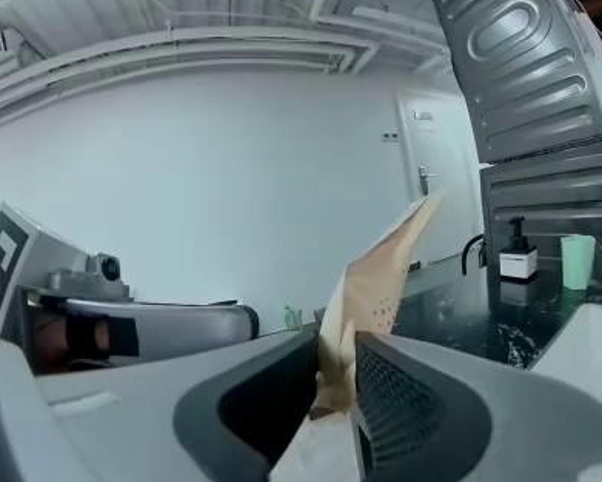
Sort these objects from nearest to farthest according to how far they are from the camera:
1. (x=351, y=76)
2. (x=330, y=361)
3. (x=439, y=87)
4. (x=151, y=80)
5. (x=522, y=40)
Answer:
(x=330, y=361), (x=522, y=40), (x=151, y=80), (x=351, y=76), (x=439, y=87)

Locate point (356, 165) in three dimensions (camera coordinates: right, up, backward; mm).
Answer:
(510, 710, -2063)

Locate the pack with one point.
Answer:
(374, 268)

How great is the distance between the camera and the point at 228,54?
163.3 cm

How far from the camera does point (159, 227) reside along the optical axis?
1.778m

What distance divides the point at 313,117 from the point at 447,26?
1469mm

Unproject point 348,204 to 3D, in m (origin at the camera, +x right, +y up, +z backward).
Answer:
(0.431, 0.336, -2.067)

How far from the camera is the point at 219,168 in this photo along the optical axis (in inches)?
72.52

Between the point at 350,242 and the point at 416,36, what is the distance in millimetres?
2027

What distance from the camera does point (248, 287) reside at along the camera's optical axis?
193.8 centimetres

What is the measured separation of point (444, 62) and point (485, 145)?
2.197 metres

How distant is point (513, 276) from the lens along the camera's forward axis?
37.1 centimetres

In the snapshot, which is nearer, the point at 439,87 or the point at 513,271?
the point at 513,271

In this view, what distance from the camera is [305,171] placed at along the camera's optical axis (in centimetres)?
197.5

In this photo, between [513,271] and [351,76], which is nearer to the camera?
[513,271]

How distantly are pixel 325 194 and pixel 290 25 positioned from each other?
61.55 inches

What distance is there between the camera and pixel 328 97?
197.6cm

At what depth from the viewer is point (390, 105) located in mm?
2109
